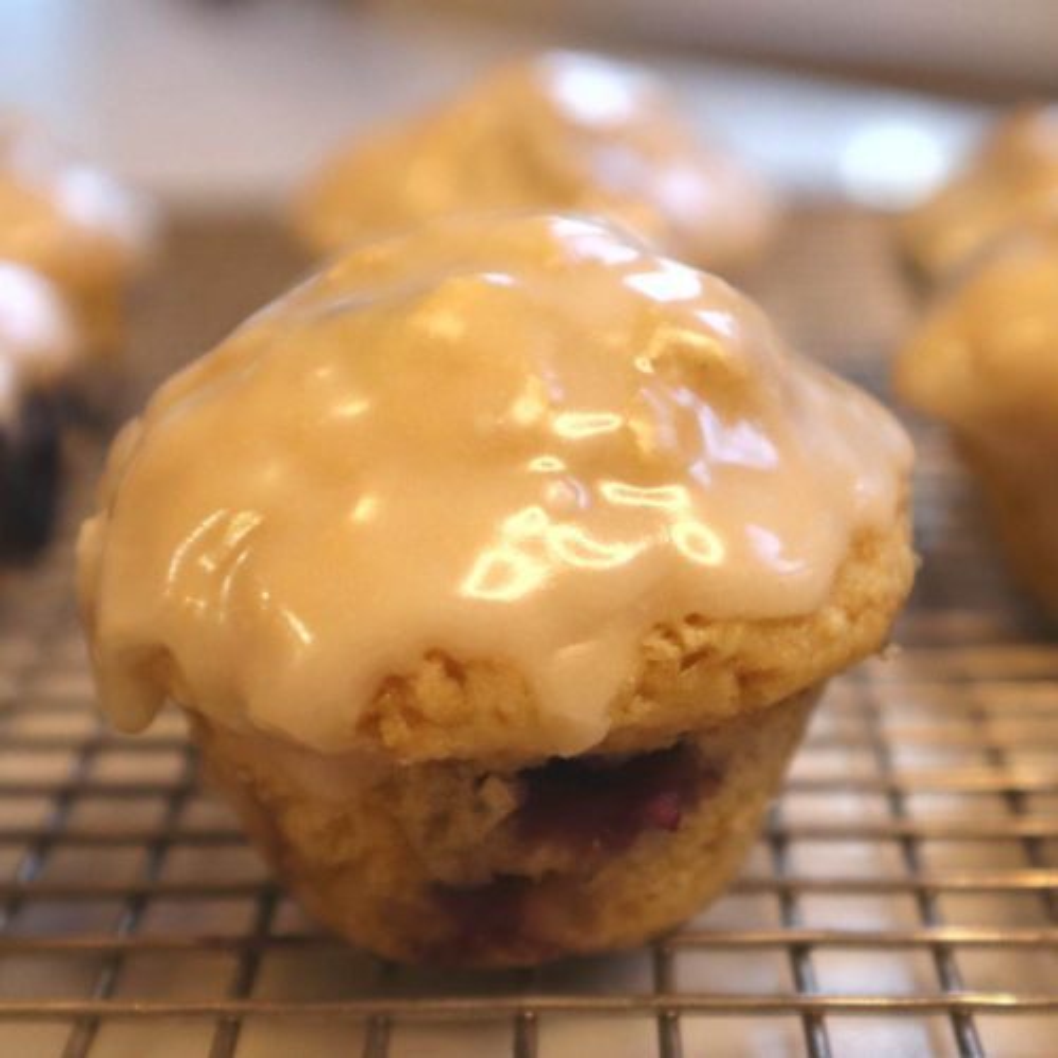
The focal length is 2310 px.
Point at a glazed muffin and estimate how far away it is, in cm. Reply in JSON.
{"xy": [498, 578], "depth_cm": 20.4}
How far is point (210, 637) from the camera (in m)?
0.209
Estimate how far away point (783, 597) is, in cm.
21.1
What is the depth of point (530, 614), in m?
0.204
